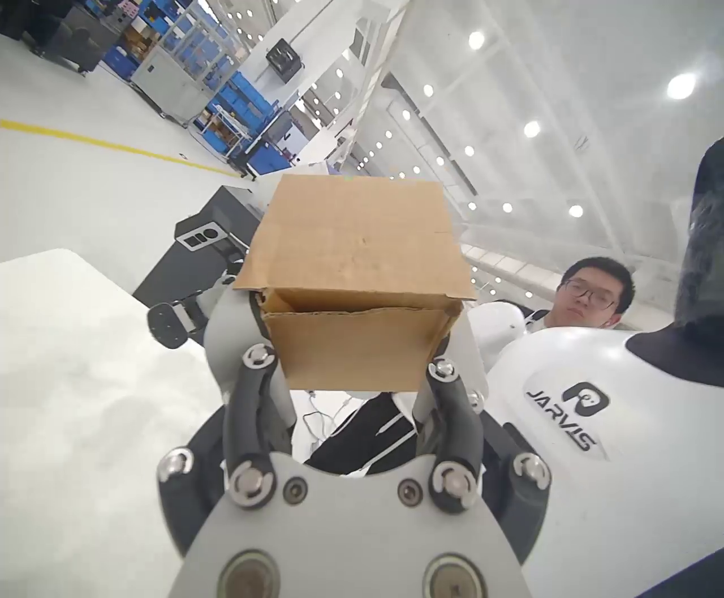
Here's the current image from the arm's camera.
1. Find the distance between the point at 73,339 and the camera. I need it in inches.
Roughly 17.8 inches from the viewpoint.
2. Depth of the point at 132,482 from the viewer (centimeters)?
It's 37.9 centimeters away.
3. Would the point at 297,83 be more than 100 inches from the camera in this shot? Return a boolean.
True
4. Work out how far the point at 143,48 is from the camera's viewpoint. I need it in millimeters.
It's roughly 4407 millimeters from the lens.
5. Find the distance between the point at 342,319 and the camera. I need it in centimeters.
About 10.3 centimeters from the camera.
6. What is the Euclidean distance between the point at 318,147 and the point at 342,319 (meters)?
I get 7.492 meters.
